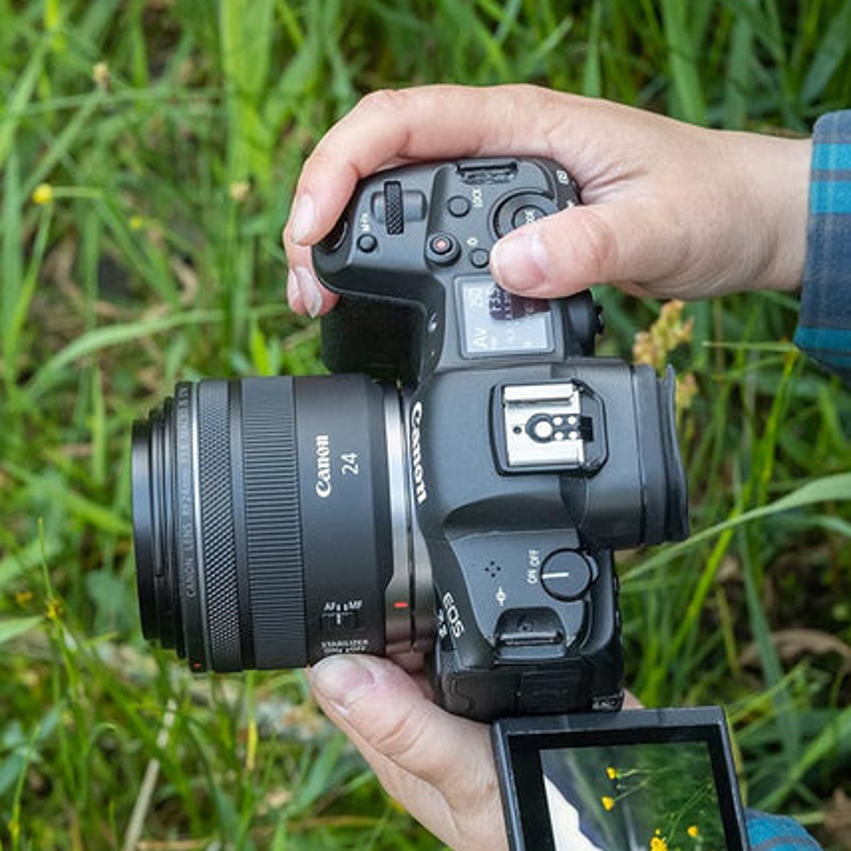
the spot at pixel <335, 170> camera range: 0.609 m
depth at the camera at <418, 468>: 0.574 m
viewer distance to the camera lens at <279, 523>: 0.588 m
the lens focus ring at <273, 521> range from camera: 0.588 m
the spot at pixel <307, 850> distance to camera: 0.687 m
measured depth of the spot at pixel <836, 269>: 0.647 m
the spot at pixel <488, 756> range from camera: 0.586 m
